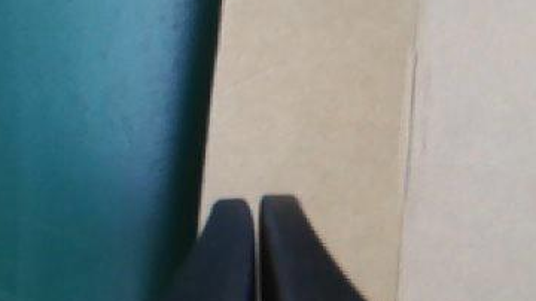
(1) How far is the box at (521, 111) from my fingertips? Measure in cm.
Solution: 23.6 cm
